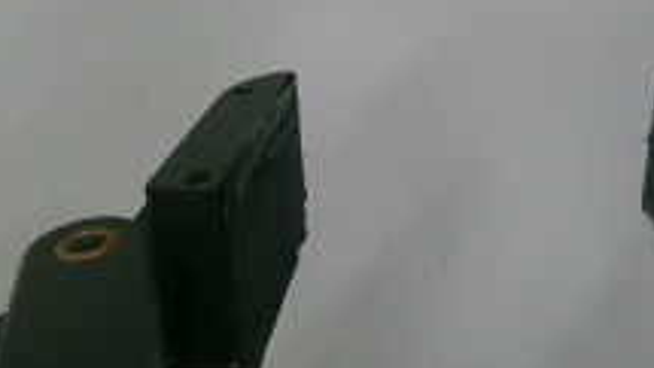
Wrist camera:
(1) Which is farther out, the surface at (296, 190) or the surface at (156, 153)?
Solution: surface at (156, 153)
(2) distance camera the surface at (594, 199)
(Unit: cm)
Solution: 17.3
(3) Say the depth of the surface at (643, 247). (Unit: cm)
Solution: 16.8
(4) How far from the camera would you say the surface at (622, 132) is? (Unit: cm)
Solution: 17.8
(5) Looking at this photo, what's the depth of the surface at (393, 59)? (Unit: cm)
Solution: 18.6
